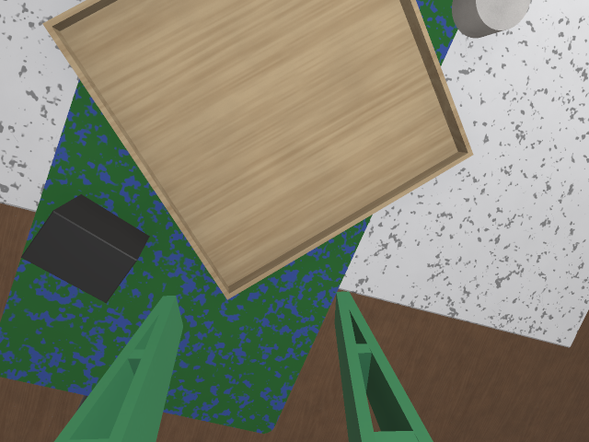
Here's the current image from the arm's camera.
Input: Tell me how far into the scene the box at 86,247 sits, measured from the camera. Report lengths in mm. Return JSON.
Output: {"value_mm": 291}
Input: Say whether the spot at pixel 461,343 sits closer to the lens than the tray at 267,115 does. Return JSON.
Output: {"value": false}
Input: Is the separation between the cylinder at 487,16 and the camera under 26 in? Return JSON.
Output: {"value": true}
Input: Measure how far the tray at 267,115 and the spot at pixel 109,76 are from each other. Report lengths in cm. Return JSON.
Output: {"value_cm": 13.1}
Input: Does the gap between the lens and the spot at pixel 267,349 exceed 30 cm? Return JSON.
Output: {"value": true}
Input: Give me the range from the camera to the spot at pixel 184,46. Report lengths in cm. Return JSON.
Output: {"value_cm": 32.9}
